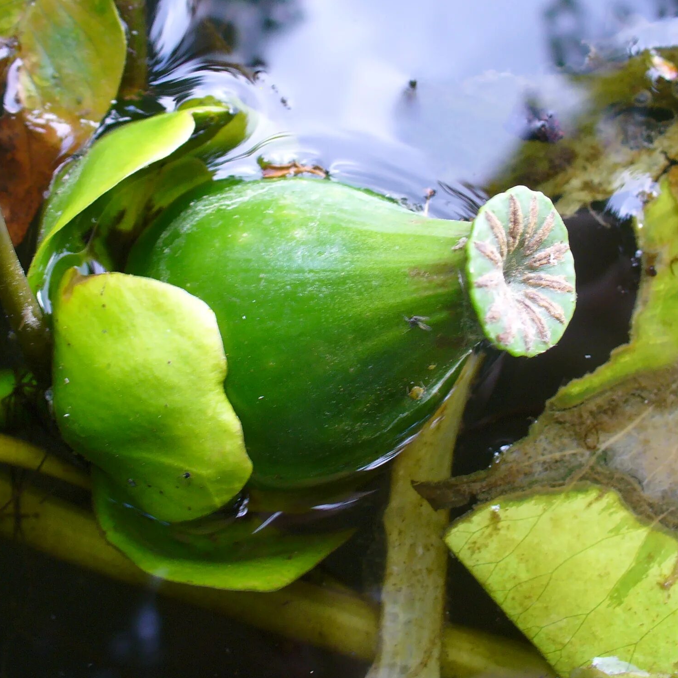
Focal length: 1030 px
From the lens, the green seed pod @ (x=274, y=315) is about 7.1 cm away.
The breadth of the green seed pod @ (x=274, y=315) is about 2.6 cm.
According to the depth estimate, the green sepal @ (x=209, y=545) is 8.5 cm from the camera.
